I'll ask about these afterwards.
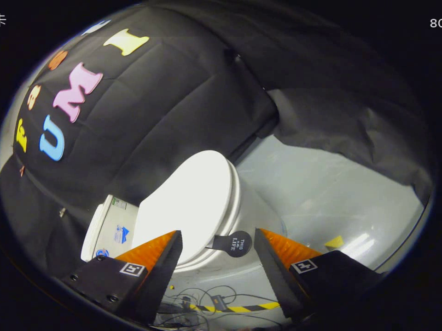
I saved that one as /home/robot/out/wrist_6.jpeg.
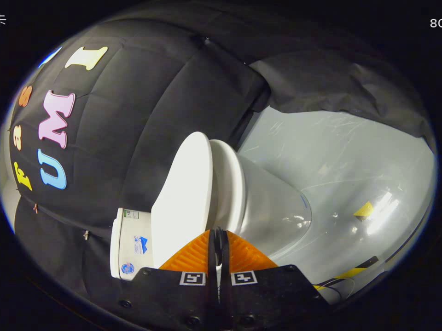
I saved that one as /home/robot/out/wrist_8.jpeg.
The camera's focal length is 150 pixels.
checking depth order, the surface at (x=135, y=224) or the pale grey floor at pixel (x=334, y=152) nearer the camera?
the surface at (x=135, y=224)
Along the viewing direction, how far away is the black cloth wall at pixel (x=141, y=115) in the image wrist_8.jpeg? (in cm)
65.7 centimeters
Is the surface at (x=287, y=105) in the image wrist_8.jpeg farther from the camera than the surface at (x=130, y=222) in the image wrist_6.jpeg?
yes
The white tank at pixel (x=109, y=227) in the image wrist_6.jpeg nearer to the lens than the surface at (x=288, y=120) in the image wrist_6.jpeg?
yes
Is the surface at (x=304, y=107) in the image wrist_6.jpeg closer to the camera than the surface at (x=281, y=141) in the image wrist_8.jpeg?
yes
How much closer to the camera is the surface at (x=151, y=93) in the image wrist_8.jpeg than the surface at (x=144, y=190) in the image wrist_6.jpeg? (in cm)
37.8 centimeters
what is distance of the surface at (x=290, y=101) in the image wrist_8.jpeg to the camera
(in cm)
84.0 centimeters
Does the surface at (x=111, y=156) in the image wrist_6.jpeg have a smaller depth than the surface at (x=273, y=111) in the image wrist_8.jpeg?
yes
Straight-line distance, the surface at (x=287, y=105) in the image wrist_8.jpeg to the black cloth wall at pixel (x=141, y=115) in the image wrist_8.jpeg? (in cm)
92.8 centimeters
